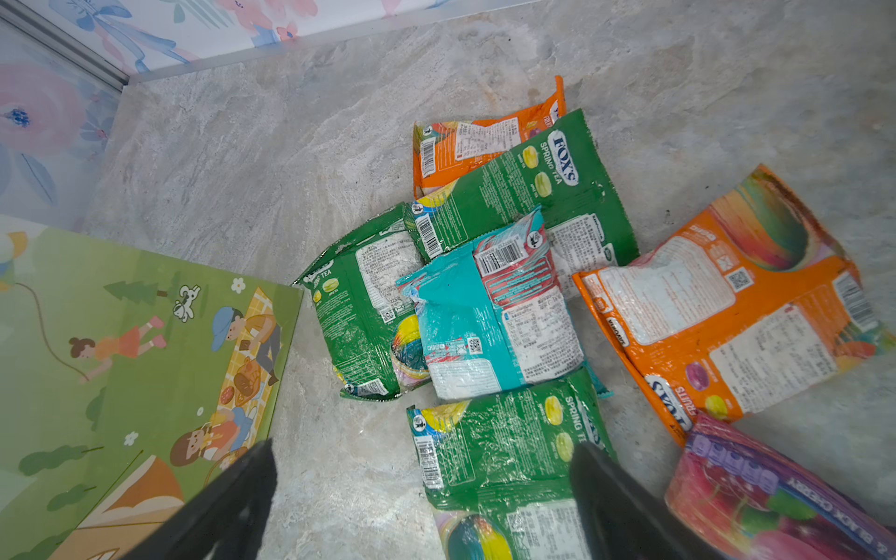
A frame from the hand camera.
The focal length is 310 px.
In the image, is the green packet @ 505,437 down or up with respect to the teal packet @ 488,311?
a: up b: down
b: down
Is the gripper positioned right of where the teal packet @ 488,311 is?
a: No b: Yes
a: No
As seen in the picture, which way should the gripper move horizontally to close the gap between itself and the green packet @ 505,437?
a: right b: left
a: right
